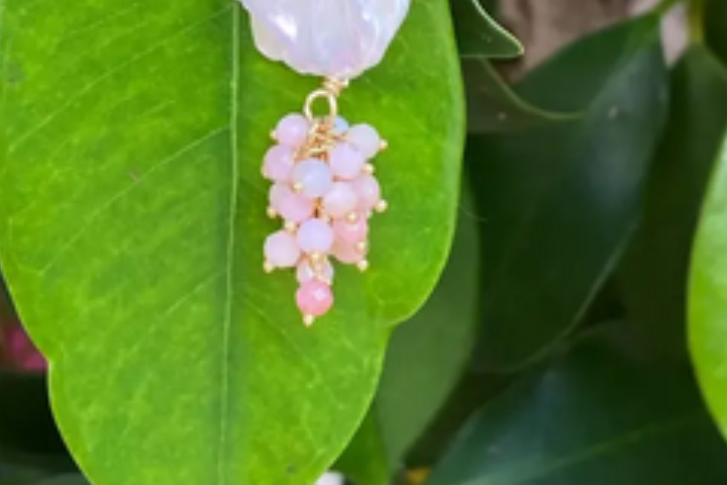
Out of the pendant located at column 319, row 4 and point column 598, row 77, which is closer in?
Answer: The pendant located at column 319, row 4.
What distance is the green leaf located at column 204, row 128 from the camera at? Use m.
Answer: 0.164 m.
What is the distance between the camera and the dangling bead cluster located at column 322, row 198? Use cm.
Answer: 16.1 cm.
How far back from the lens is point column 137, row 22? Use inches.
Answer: 6.3 in.
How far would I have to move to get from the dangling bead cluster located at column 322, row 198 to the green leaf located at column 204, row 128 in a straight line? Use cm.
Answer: 1.2 cm.
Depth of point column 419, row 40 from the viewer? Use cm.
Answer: 16.5 cm.
